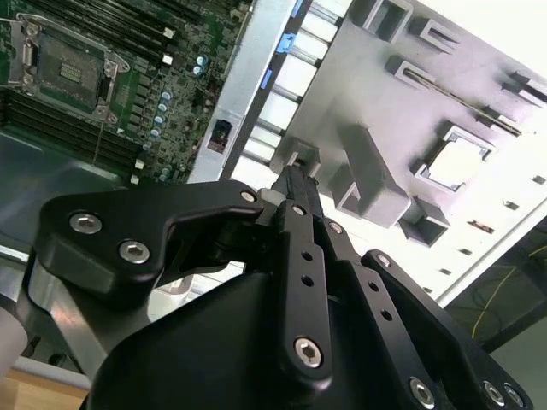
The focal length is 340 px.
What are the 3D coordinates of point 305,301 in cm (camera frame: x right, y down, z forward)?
(0.7, 2.2, 7.5)

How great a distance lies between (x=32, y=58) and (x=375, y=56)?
0.322 metres

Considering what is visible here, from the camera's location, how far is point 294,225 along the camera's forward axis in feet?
0.353

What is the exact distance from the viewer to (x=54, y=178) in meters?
0.335

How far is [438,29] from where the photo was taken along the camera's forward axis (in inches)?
11.12

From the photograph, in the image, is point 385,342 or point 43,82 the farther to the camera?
point 43,82

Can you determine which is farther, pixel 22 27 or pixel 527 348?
pixel 527 348

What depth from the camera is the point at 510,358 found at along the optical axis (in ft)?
5.647

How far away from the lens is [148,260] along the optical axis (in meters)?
0.070

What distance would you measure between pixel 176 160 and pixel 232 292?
0.313 metres

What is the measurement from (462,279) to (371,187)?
31.4cm

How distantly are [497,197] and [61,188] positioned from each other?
0.480m

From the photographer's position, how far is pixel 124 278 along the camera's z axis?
0.064m

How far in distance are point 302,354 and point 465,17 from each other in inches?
13.61

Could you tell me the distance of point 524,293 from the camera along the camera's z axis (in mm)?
1597

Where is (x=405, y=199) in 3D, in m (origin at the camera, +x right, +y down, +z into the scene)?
(0.094, -0.003, 0.239)

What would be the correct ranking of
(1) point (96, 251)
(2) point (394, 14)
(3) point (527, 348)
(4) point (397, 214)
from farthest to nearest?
(3) point (527, 348)
(2) point (394, 14)
(4) point (397, 214)
(1) point (96, 251)

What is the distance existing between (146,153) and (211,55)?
0.123 metres

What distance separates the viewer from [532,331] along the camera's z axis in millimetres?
1670

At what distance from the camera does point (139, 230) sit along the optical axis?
0.251ft

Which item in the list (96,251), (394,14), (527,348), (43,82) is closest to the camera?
(96,251)

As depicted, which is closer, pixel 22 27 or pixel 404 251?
pixel 22 27

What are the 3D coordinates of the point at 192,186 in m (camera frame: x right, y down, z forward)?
(-0.024, -0.005, 0.103)
